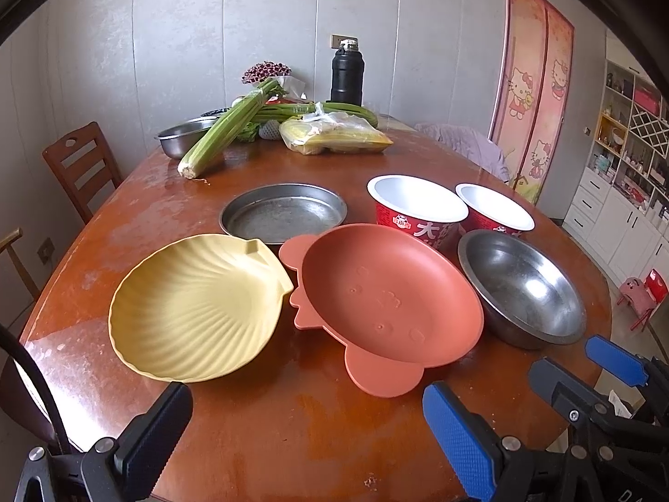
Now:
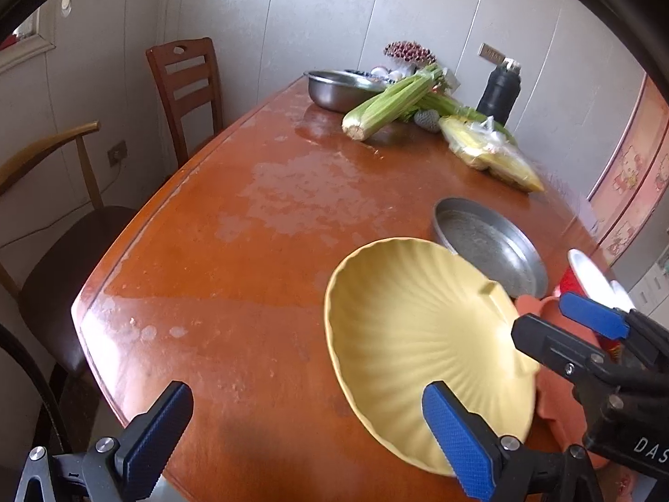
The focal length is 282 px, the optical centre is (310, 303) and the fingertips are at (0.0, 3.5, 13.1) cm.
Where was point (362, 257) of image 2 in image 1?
[144, 270]
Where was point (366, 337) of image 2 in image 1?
[147, 326]
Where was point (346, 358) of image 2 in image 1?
[129, 343]
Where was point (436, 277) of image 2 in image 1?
[209, 258]
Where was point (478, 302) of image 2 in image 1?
[248, 261]
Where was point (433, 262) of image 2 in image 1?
[207, 247]
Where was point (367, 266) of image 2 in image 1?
[149, 271]
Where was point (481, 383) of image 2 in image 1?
[244, 322]
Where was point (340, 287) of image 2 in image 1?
[122, 300]
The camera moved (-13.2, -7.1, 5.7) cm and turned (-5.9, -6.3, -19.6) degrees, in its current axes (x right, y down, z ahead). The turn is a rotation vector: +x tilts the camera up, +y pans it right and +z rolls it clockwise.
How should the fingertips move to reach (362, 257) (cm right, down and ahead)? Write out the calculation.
Same point in image 1: (144, 270)
Lens distortion: too large to triangulate
Estimated depth ≈ 16.6 cm
Right of the camera = (x - centre x) × depth / focal length = (362 - 310) × 16.6 / 282 = 3.1 cm
Down from the camera = (y - centre y) × depth / focal length = (257 - 303) × 16.6 / 282 = -2.7 cm
From the fingertips = (right, down, depth) - fingertips = (3.1, -2.7, 16.6) - (0.0, 3.5, 13.1) = (3.1, -6.2, 3.5) cm
Between the fingers? no
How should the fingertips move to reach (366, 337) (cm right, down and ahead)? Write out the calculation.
Same point in image 1: (147, 326)
Lens distortion: too large to triangulate
Estimated depth ≈ 15.3 cm
Right of the camera = (x - centre x) × depth / focal length = (366 - 310) × 15.3 / 282 = 3.0 cm
Down from the camera = (y - centre y) × depth / focal length = (337 - 303) × 15.3 / 282 = 1.8 cm
From the fingertips = (right, down, depth) - fingertips = (3.0, 1.8, 15.3) - (0.0, 3.5, 13.1) = (3.0, -1.7, 2.2) cm
Between the fingers? no
